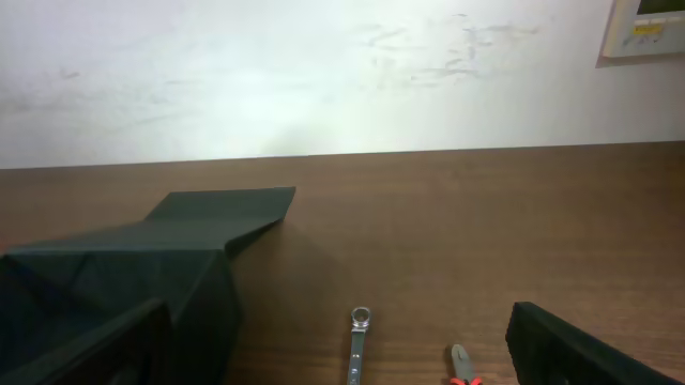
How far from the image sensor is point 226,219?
47.6cm

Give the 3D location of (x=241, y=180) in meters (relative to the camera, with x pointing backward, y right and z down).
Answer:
(-0.584, -0.165, -0.018)

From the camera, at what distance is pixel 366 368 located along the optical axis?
11.25 inches

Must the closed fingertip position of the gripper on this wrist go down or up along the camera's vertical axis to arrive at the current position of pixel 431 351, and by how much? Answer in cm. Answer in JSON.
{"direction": "down", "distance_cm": 10.1}

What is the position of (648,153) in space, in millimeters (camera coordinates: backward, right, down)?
(-552, 496, -61)

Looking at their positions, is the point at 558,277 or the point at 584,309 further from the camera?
the point at 558,277

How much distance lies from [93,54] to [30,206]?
27.7 cm

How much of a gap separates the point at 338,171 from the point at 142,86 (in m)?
0.382

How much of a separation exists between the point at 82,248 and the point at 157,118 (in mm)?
396

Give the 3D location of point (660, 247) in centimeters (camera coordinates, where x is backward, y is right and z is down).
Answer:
(-37.2, 34.8, 6.1)

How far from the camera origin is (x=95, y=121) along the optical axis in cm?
65.5

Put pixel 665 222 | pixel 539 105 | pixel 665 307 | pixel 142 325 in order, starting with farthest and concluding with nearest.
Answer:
pixel 539 105 → pixel 665 222 → pixel 665 307 → pixel 142 325

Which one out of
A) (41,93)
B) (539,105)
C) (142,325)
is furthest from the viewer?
(41,93)

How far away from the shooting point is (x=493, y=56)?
0.543m

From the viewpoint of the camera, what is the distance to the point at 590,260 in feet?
1.195

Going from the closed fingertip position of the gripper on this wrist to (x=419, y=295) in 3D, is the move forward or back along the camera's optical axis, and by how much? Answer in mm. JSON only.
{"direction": "forward", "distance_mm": 250}

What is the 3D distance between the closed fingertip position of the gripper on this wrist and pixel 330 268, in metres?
0.297

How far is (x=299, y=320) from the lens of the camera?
0.332 m

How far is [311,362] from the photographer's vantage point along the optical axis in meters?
0.295

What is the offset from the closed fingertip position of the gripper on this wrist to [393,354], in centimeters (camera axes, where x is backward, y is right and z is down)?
(-19.9, 4.6, 10.4)

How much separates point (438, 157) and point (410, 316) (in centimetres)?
34.2

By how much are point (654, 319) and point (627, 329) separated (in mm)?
29

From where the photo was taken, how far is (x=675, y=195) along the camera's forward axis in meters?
0.450

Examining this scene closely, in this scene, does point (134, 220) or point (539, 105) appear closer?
point (134, 220)

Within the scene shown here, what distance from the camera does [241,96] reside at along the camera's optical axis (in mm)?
610

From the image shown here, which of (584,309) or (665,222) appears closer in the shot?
(584,309)

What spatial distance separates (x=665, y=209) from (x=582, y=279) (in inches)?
7.69
